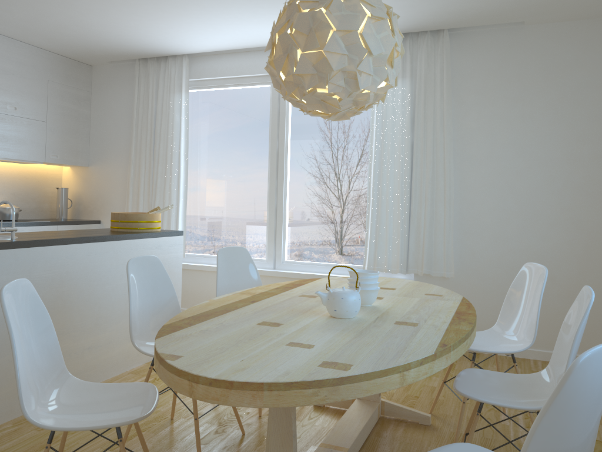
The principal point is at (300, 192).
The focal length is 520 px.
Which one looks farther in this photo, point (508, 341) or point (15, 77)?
point (15, 77)

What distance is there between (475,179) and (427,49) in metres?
1.19

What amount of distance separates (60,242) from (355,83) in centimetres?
199

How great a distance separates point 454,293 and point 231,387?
5.89 feet

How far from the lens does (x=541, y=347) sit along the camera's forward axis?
13.6ft

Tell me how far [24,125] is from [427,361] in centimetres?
484

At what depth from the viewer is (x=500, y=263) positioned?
428 cm

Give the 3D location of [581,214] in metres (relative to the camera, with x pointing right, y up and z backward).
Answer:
(2.20, -0.17, -4.07)

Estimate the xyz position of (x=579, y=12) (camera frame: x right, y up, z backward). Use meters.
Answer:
(2.12, 1.37, -3.95)

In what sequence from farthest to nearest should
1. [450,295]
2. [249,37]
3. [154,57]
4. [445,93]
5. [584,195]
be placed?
[154,57] > [249,37] > [445,93] > [584,195] > [450,295]

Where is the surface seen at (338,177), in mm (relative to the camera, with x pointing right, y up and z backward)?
(358, 148, -4911)

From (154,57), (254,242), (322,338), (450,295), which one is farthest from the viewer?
(154,57)

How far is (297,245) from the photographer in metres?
5.04

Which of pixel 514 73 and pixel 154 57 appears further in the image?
pixel 154 57

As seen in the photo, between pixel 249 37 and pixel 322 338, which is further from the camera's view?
pixel 249 37

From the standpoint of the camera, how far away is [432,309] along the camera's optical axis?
2369mm

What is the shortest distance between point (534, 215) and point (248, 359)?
3.37 m

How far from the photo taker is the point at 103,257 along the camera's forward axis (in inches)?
133

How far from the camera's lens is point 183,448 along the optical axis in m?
2.51

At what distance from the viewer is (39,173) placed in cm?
577

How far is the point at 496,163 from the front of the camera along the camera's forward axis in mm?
4312

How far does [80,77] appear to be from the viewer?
5.79 m

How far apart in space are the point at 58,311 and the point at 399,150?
2.91m
